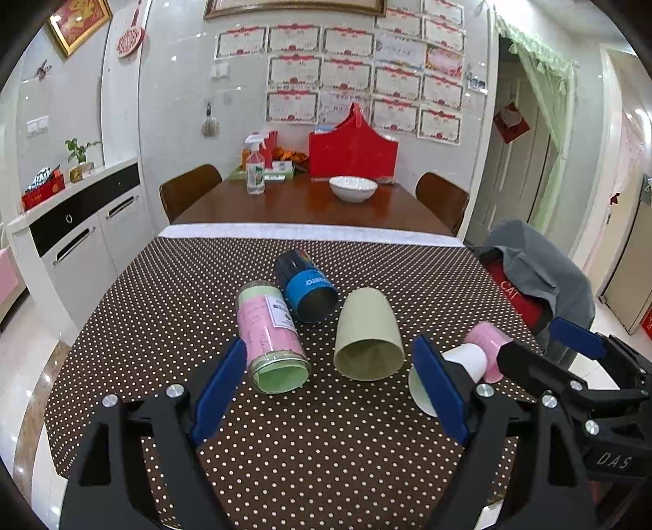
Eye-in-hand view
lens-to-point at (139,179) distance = 114.5 centimeters
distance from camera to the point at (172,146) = 110.4 centimeters
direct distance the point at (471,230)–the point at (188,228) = 256.1 centimeters
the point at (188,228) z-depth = 57.9 centimeters
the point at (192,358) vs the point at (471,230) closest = the point at (192,358)
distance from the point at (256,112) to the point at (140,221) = 95.3 centimeters
